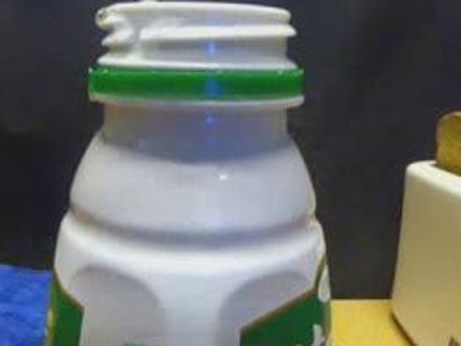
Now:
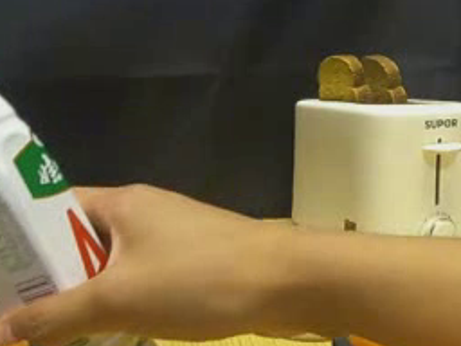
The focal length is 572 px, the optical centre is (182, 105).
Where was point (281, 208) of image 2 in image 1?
[378, 285]
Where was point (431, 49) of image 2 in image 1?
out of view
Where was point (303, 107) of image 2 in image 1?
[415, 176]
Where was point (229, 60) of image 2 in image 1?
[326, 108]
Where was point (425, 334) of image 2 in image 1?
out of view
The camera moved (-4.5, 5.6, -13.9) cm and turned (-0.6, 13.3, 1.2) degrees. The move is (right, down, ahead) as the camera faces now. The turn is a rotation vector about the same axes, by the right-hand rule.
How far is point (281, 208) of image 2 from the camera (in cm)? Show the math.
In image 1: (378, 285)
Lens distortion: too large to triangulate
Estimated depth ≈ 68.6 cm
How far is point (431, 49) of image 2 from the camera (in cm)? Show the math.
In image 1: out of view, so can't triangulate
Estimated depth ≈ 70.1 cm
